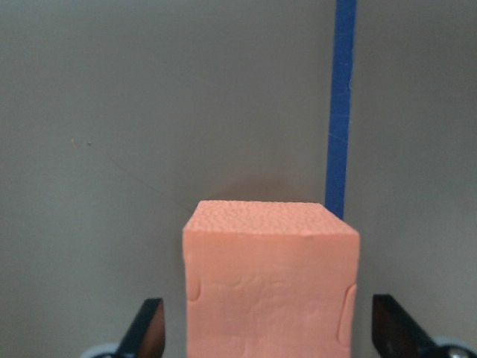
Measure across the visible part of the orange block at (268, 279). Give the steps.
Real size ≈ 6.2 cm
Edge pixels: (185, 279), (355, 279)
Apparent size = 355 - 185 = 170 px
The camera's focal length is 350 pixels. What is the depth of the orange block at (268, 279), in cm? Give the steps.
Distance = focal length · real size / apparent size = 350 · 6.2 / 170 = 12.8 cm
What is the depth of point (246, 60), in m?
0.172
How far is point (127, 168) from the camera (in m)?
0.177
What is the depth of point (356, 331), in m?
0.188
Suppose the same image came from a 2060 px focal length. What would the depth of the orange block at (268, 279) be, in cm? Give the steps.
Distance = focal length · real size / apparent size = 2060 · 6.2 / 170 = 75.1 cm
